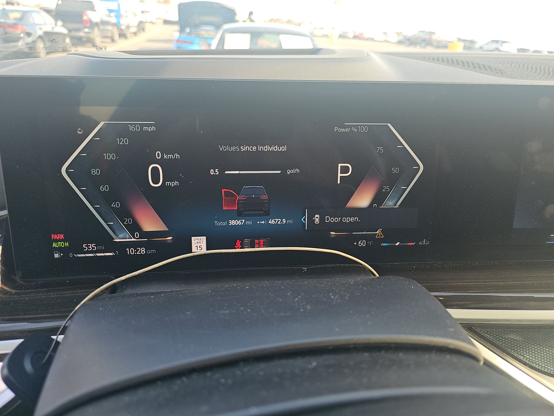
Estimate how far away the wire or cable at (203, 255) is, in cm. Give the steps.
Edge pixels: (53, 339), (377, 271)
Real size ~ 16.2 cm
Apparent size = sqrt((377 - 53)**2 + (339 - 271)**2) = 331 px
Focal length ~ 370 px
Distance from the camera = focal length * real size / apparent size = 370 * 16.2 / 331 = 18.1 cm
